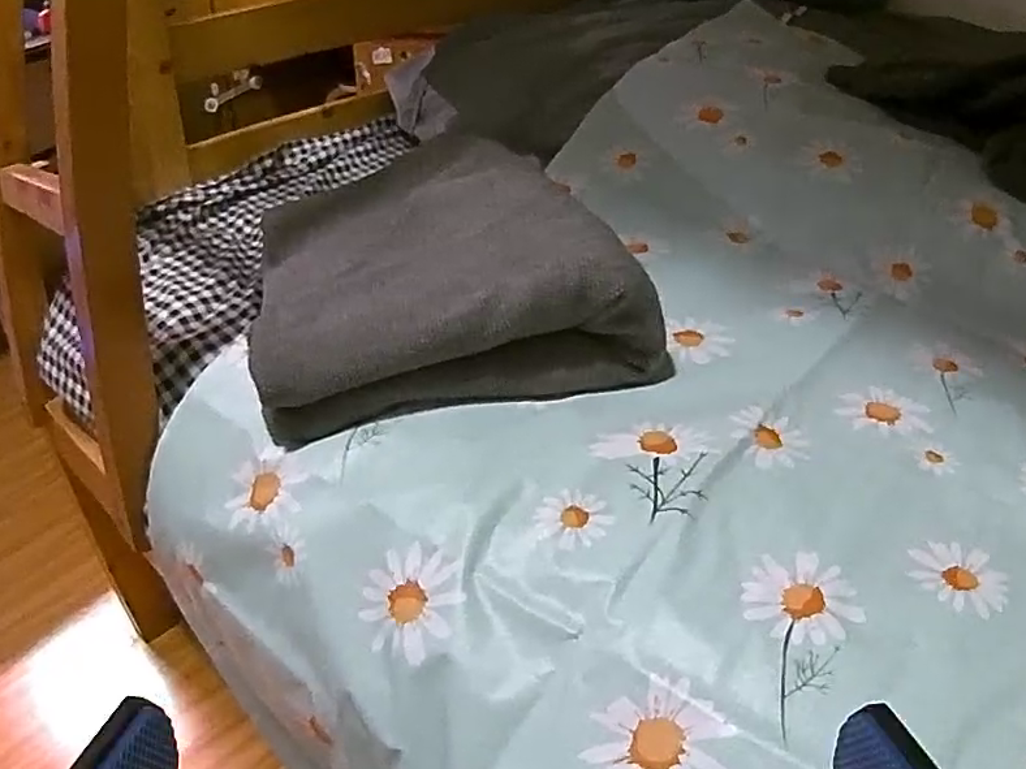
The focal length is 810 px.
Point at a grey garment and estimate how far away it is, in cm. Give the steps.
Location: (448, 277)
Edge pixels: (262, 309), (621, 245)
Size in pixels = sqrt((621 - 262)**2 + (309 - 245)**2) = 365 px
Actual size ~ 23.2 cm
Distance = focal length * actual size / size in pixels = 810 * 23.2 / 365 = 51.5 cm
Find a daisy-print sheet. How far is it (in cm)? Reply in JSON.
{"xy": [557, 660], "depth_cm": 38.4}
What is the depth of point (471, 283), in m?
0.487
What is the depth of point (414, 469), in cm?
46.0
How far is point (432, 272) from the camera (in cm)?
51.1
